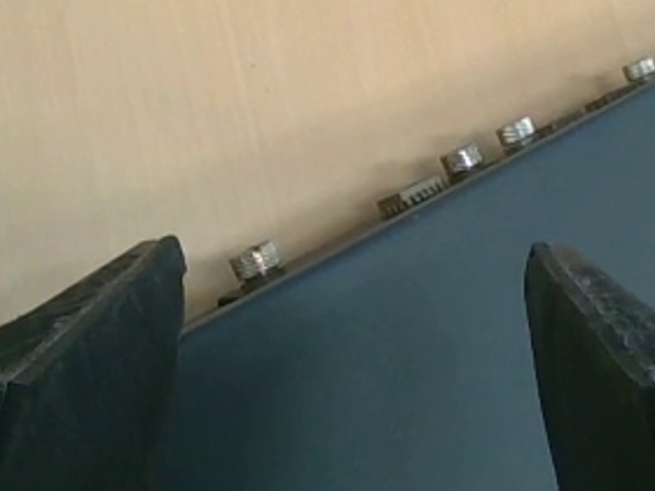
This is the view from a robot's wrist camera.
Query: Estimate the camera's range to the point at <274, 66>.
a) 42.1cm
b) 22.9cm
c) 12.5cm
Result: b) 22.9cm
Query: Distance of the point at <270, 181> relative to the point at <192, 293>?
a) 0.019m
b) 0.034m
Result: b) 0.034m
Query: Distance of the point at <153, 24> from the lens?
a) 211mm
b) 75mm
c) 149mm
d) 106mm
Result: a) 211mm
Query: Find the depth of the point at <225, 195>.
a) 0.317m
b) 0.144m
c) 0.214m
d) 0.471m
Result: c) 0.214m
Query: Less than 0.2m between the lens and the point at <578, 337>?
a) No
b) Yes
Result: b) Yes
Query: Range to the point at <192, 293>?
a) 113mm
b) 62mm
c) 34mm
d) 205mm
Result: d) 205mm
